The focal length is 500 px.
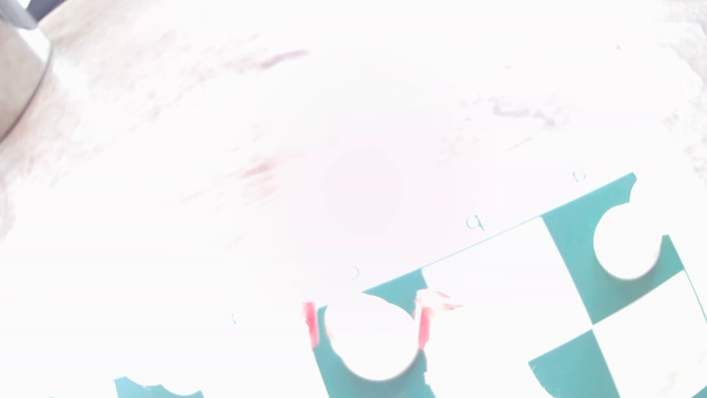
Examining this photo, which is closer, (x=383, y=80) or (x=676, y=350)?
(x=676, y=350)

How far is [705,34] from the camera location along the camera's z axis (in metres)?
0.153

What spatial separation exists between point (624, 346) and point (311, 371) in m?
0.090

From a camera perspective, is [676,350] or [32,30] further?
[32,30]

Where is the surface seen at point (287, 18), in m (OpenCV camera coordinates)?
(-0.029, -0.078, 0.201)

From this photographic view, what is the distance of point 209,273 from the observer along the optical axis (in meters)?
0.155

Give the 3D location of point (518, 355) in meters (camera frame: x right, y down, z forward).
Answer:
(0.044, 0.042, 0.122)

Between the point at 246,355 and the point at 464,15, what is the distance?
0.482ft

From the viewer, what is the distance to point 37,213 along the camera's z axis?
0.621 feet

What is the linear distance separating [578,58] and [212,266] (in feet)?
0.488

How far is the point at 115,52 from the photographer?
22.5cm

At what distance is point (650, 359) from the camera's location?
11.0 cm

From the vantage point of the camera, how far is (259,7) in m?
0.210

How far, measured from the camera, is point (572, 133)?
14.8cm

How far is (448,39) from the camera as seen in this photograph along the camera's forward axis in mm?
176

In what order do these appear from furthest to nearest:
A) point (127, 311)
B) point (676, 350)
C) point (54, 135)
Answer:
point (54, 135)
point (127, 311)
point (676, 350)

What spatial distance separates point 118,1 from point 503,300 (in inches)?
10.73

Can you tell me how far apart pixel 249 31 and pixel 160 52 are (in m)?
0.049

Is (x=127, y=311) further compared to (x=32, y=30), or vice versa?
(x=32, y=30)

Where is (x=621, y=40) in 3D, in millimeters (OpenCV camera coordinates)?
(105, -64, 160)

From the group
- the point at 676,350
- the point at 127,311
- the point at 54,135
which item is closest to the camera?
the point at 676,350

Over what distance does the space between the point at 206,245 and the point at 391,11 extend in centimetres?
11.6

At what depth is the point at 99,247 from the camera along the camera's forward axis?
0.560 ft
